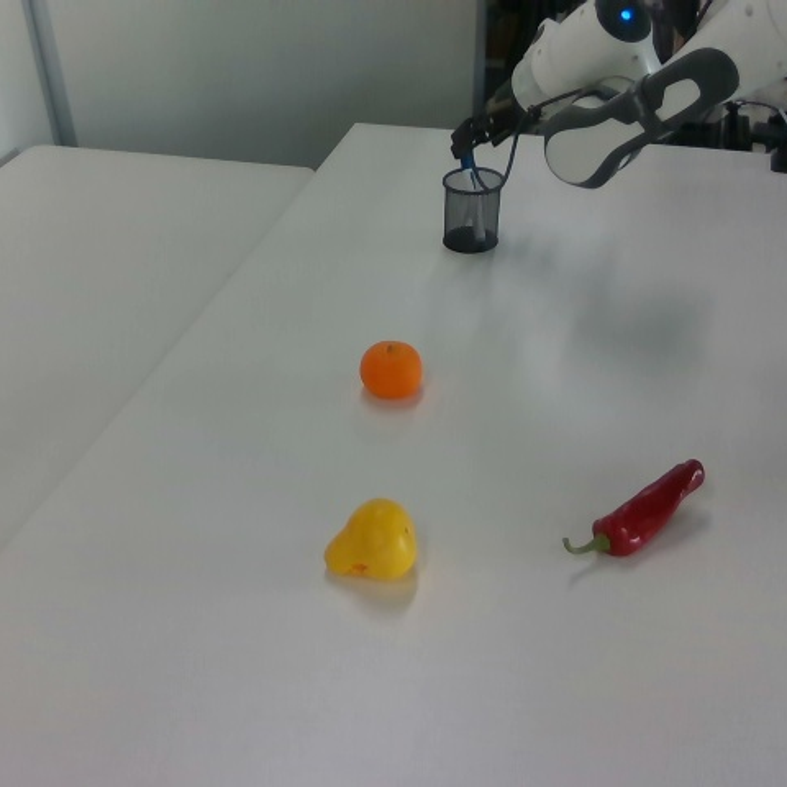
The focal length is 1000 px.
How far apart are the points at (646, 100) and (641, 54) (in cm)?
11.4
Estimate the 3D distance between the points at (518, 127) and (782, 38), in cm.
40.8
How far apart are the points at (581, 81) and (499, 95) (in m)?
0.15
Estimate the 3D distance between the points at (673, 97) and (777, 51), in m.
0.11
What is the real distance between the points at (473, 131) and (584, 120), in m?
0.24
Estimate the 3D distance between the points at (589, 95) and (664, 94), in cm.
13.8
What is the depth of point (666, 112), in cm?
105.8
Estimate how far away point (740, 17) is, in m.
0.98
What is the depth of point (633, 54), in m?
1.15
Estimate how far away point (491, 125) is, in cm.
135.5
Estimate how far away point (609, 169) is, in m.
1.15
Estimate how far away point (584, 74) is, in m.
1.19
